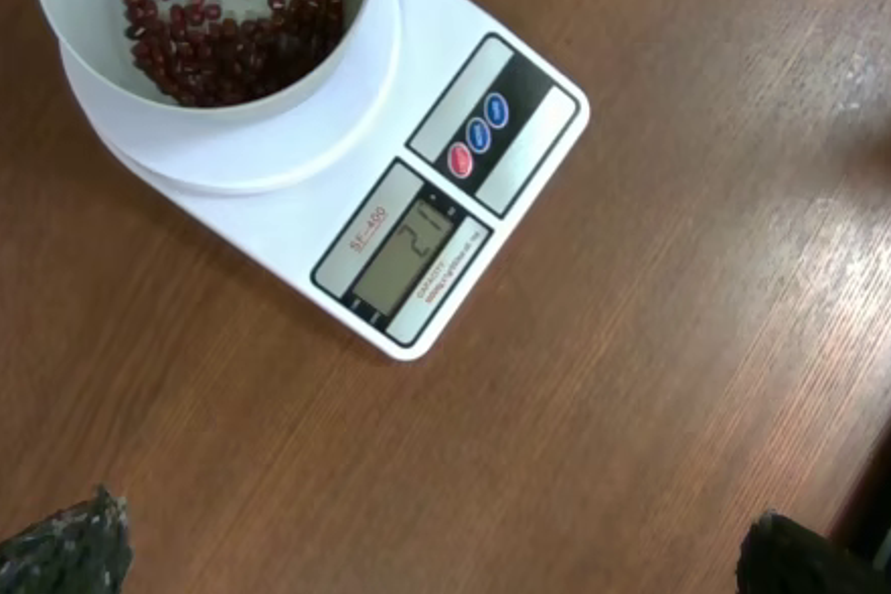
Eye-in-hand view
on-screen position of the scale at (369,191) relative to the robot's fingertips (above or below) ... Above.
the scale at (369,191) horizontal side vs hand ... Left.
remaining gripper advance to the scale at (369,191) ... 216 millimeters.
